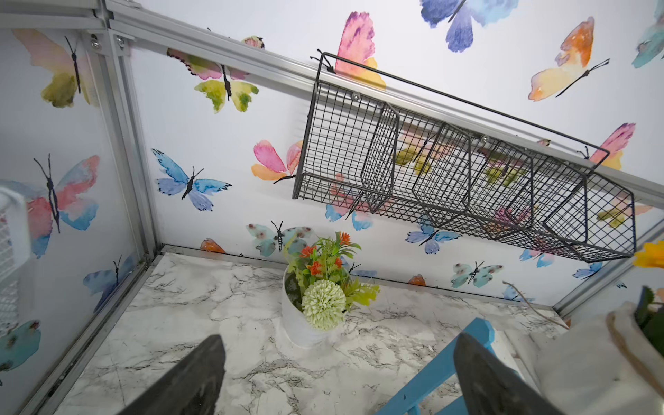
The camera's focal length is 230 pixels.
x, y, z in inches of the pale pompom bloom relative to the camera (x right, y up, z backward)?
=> (-0.6, -4.6, -13.0)
